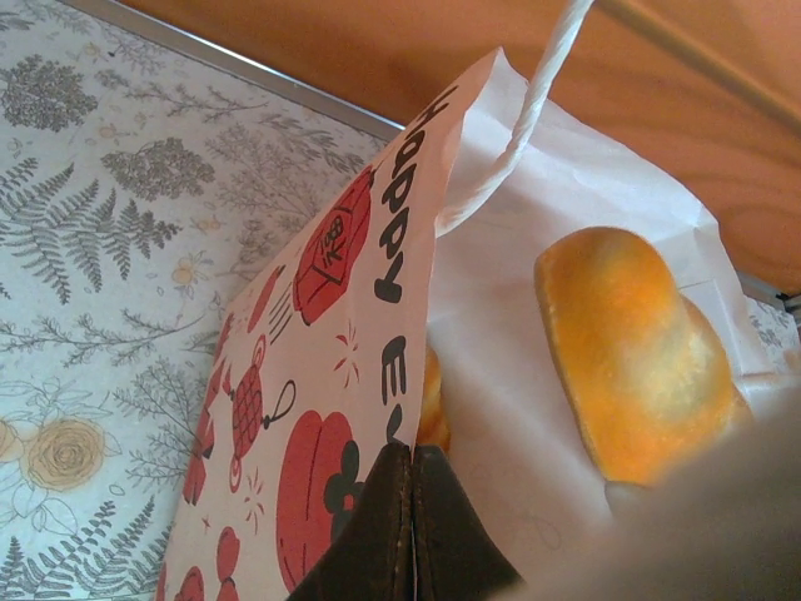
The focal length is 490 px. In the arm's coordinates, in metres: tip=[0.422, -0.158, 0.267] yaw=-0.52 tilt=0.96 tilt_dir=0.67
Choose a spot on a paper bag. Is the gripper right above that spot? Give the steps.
Paper bag: at (316, 385)
Where the gripper would land: (345, 477)
Gap right in the picture ≈ -0.003 m
Gap up in the picture ≈ 0.028 m
Picture right, in the arm's axes = (cos(yaw), sin(yaw)) = (cos(-0.52), sin(-0.52)) = (0.868, -0.497)
Picture up, in the arm's axes = (-sin(yaw), cos(yaw)) = (0.497, 0.868)
Move = gap right × picture right + gap up × picture up = -0.003 × (0.868, -0.497) + 0.028 × (0.497, 0.868) = (0.011, 0.026) m
Target = tip + move = (0.422, -0.158) + (0.011, 0.026) = (0.433, -0.132) m
Distance to move = √(0.011² + 0.026²) = 0.028 m
Lined up (within 0.02 m)? 0.028 ≥ 0.02, so no
